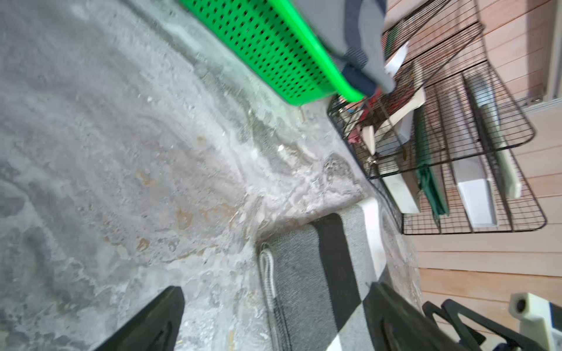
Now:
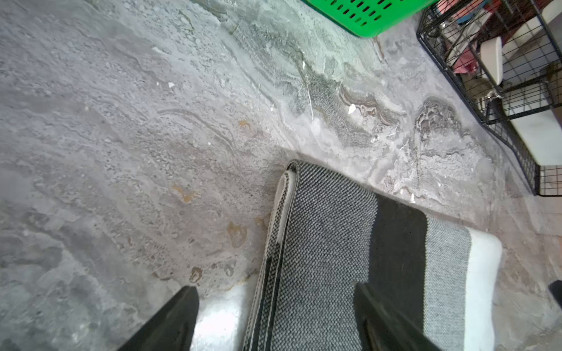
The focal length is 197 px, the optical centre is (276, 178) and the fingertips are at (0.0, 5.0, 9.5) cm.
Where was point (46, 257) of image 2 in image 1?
[7, 205]
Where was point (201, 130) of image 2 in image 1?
[167, 136]
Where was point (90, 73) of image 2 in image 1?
[86, 74]
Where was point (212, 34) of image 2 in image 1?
[186, 74]
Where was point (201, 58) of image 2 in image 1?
[176, 88]
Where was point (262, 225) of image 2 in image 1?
[204, 216]
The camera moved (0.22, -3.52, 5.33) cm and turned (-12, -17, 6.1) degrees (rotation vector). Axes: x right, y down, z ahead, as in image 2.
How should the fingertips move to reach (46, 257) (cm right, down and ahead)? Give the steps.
Match in image 1: (7, 205)
Lens distortion: small
With the camera's turn undone = (7, 205) rotated by (12, 17, -6.1) degrees = (132, 180)
Shift in x = 132 − 46 = 86 px
Pixels from centre = 132 − 276 = -144 px
Depth = (focal length × move right − pixels from centre × move ahead) / shift = (197 × 0.22 − (-144) × 5.33) / 86 = (43.34 − (-767.52)) / 86 = 810.86 / 86 = 9.4 cm
Right of the camera ≈ -11.1 cm
Down from the camera ≈ 3.6 cm
From the fingertips = (right, down, depth) − fingertips = (-11.1, 3.6, 9.4) − (0.0, 5.0, 9.5) = (-11.1, -1.4, -0.1) cm
Between the fingers? no
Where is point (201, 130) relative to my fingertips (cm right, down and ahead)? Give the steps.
Match in image 1: (167, 136)
Lens distortion: small
With the camera's turn undone = (167, 136) rotated by (12, 17, -6.1) degrees = (225, 106)
Shift in x = 225 − 201 = 24 px
Pixels from centre = 225 − 276 = -51 px
Depth = (focal length × move right − pixels from centre × move ahead) / shift = (197 × 0.22 − (-51) × 5.33) / 24 = (43.34 − (-271.83)) / 24 = 315.17 / 24 = 13.1 cm
Right of the camera ≈ -5.0 cm
Down from the camera ≈ -3.0 cm
From the fingertips = (right, down, depth) − fingertips = (-5.0, -3.0, 13.1) − (0.0, 5.0, 9.5) = (-5.0, -8.0, 3.6) cm
Between the fingers? no
